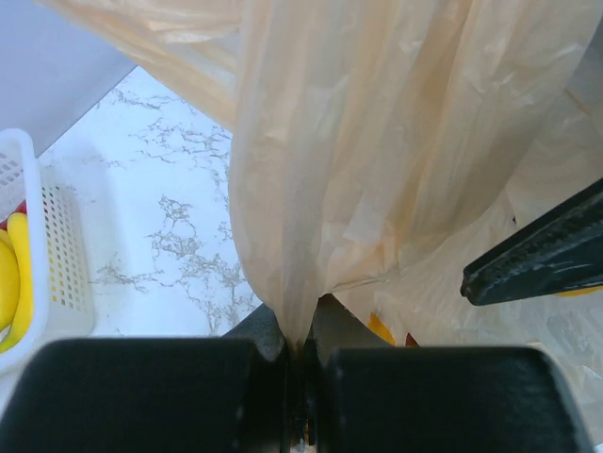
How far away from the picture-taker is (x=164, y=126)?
498mm

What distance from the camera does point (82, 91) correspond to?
544 mm

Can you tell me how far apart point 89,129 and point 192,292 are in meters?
0.314

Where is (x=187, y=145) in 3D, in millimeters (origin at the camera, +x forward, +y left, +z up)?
(475, 153, 105)

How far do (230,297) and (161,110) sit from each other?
29.0cm

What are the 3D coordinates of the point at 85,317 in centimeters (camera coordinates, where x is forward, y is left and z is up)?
(39.8, 24.2, -9.8)

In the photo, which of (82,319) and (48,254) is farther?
(82,319)

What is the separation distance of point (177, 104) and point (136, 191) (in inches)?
5.26

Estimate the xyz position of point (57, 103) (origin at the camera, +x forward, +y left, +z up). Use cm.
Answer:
(53.3, 36.3, 18.1)

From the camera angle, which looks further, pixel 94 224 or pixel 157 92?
pixel 157 92

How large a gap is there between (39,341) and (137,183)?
0.222m

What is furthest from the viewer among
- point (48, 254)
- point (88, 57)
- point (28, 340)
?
point (88, 57)

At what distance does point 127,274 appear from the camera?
432 mm

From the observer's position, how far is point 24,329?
0.373 meters

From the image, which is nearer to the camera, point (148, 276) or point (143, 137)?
point (148, 276)

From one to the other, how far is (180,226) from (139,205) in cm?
7.1

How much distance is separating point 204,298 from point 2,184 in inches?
11.86

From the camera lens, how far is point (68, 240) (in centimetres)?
42.4

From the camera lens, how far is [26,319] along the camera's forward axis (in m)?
0.375

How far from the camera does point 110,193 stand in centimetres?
48.1

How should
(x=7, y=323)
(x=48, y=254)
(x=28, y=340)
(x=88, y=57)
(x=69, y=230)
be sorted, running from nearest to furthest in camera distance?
(x=28, y=340) → (x=48, y=254) → (x=7, y=323) → (x=69, y=230) → (x=88, y=57)

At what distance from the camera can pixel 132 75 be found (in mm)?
551

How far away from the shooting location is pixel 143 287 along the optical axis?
42.1cm
